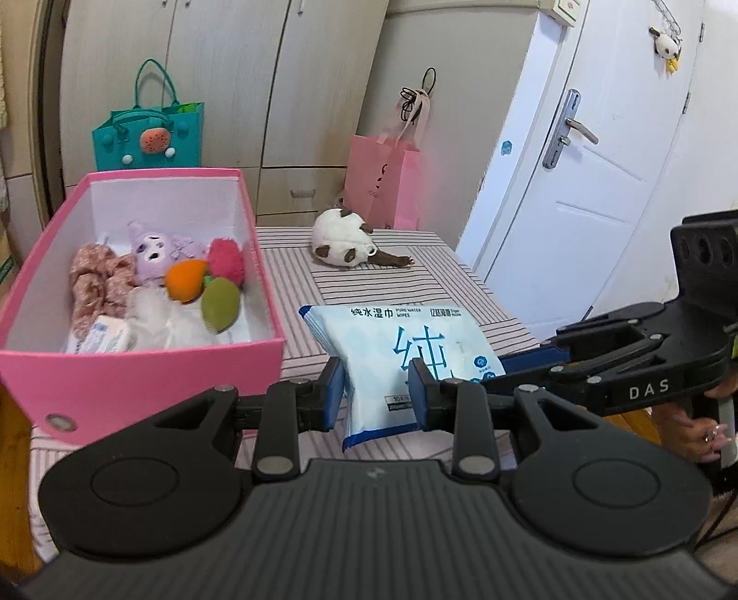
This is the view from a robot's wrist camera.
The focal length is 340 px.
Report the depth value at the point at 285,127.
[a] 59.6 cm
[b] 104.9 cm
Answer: [b]
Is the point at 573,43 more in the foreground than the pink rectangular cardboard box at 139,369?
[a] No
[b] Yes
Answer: [a]
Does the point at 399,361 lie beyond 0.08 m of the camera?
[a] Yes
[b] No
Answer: [a]
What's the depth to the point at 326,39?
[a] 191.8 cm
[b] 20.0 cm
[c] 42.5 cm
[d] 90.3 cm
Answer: [d]
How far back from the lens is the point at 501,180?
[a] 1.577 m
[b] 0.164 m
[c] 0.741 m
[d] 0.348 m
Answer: [c]
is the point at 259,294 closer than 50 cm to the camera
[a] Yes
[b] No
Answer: [a]
